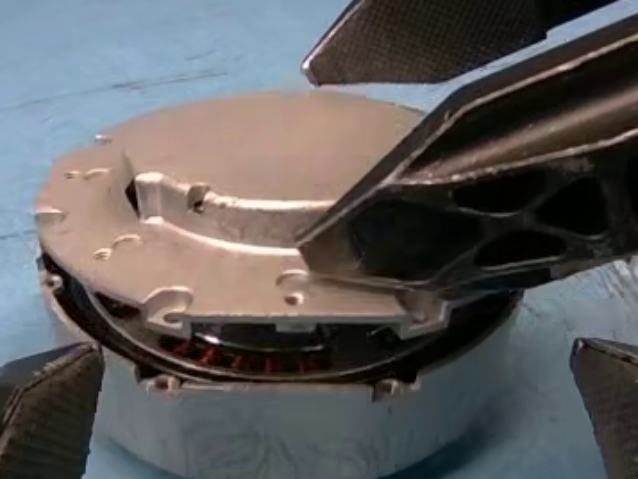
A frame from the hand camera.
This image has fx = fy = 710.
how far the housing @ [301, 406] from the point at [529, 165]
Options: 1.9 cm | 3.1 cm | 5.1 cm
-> 5.1 cm
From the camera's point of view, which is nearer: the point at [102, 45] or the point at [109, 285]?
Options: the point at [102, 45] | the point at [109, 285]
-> the point at [109, 285]
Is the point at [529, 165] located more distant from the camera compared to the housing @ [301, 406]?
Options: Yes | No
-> No
